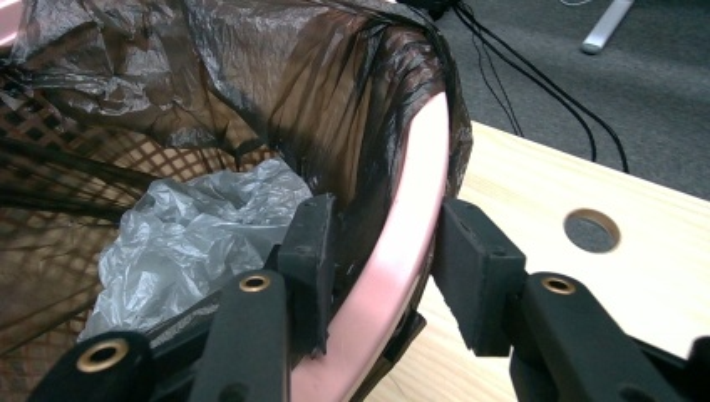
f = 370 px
Could you work out the distance between the spot at pixel (96, 111) and the spot at pixel (483, 242) in metres? A rough figure will do.
Just about 0.24 meters.
Could you work out the distance between the spot at pixel (622, 89) and the spot at pixel (414, 72) in metres? A rough figure will do.
Just about 1.56 meters.
Could you work out the distance between the spot at pixel (503, 118) and the spot at pixel (84, 109) in metres? A rough figure will do.
Just about 1.30 meters.
Find the depth of the spot at pixel (414, 72). Use metres. A rough figure will do.
It's about 0.10 meters away.
Tell me by how much the spot at pixel (503, 118) is farther from the camera than the spot at pixel (84, 109). Use metres. A rough figure will do.
It's 1.07 meters farther away.
